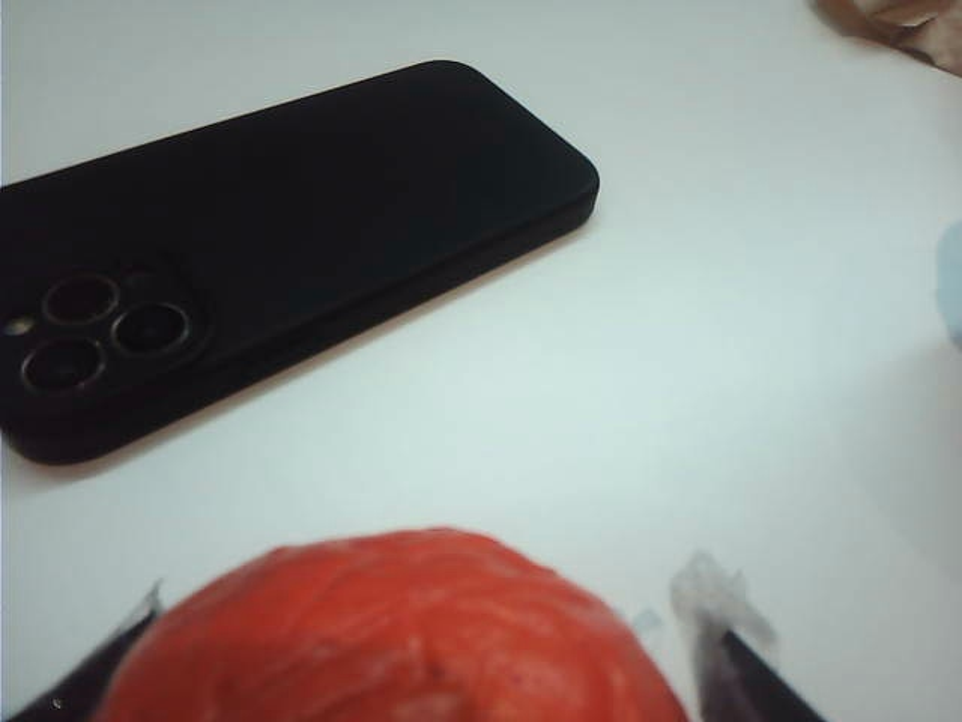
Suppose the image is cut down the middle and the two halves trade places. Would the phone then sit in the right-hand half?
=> Yes
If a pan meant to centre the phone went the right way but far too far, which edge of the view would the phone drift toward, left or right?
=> Right
